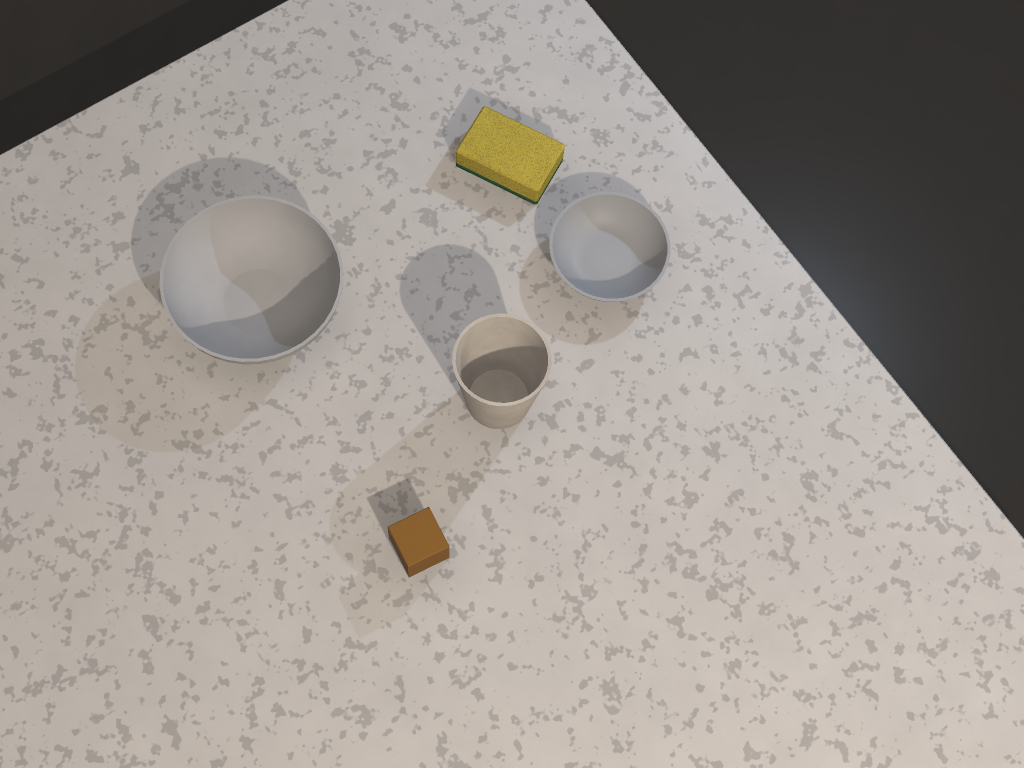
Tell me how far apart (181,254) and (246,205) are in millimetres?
75

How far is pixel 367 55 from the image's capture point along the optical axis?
1.54 m

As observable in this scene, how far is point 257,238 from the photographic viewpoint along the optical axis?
144.2 cm

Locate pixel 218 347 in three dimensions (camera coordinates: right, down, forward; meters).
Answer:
(-0.267, -0.033, 1.397)

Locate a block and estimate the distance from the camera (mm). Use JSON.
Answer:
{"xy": [419, 542], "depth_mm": 1321}

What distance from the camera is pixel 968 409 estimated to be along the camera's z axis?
2092mm

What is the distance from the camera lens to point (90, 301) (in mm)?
1431

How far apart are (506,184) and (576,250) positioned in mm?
94

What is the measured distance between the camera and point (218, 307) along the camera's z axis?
142.9 centimetres

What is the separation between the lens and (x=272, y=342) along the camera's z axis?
55.78 inches

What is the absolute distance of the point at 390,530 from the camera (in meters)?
1.32

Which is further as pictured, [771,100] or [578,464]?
[771,100]

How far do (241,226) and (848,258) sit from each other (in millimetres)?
1032

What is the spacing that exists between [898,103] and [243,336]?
1228 mm

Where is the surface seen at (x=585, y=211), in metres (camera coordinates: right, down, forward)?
(0.070, -0.165, 1.465)

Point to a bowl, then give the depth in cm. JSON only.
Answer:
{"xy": [251, 279], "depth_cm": 144.1}

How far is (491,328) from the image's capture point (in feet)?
4.43

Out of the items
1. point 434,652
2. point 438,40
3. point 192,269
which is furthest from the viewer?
point 438,40

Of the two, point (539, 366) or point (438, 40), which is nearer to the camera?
point (539, 366)
